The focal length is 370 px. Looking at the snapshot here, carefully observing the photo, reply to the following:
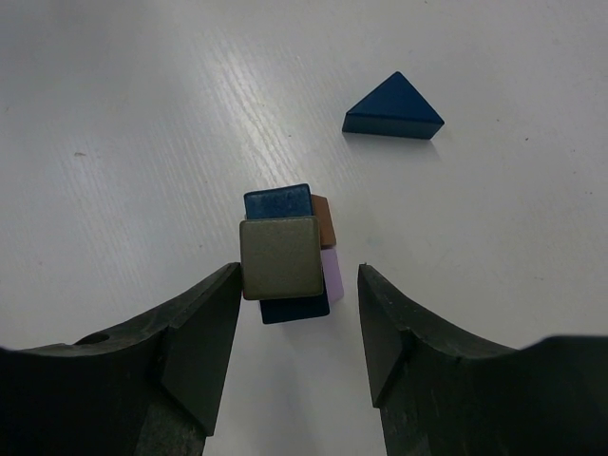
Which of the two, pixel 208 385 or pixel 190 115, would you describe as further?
pixel 190 115

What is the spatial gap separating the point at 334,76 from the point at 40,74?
0.637ft

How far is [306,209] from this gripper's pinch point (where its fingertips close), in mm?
31

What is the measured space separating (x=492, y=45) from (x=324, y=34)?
111mm

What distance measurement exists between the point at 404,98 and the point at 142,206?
0.17m

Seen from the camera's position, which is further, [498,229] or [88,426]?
[498,229]

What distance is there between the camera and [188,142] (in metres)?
0.24

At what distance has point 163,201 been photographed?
0.771 ft

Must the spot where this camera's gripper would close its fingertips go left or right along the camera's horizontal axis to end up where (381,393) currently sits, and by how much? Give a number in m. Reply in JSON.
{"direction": "right", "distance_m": 0.024}

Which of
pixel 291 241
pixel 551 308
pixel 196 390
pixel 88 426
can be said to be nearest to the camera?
pixel 88 426

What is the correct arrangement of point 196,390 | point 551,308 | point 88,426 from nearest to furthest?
point 88,426, point 196,390, point 551,308

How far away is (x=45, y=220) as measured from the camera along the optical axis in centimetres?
23.4

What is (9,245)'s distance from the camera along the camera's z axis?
9.17 inches

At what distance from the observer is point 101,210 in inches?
9.24

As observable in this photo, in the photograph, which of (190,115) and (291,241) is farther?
(190,115)

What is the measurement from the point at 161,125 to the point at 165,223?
6.4 cm

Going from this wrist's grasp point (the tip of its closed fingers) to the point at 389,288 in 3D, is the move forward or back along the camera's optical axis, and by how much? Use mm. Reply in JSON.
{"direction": "back", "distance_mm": 35}

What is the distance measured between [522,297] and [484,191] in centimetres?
7.0

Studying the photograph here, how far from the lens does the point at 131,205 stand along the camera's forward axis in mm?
235

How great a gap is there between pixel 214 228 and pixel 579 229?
23.0cm

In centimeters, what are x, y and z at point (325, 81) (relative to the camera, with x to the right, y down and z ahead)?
(0.8, -9.4, 24.2)

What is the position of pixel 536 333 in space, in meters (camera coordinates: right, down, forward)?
(0.137, 0.067, 0.226)

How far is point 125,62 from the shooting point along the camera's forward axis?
24.4 cm

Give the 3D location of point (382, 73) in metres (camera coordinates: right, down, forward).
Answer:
(0.046, -0.099, 0.243)

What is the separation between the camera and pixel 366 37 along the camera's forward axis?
0.24 m

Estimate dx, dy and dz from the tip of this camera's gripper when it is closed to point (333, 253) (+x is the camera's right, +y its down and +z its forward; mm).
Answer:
(19, -2, 79)

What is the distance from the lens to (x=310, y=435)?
22.1 centimetres
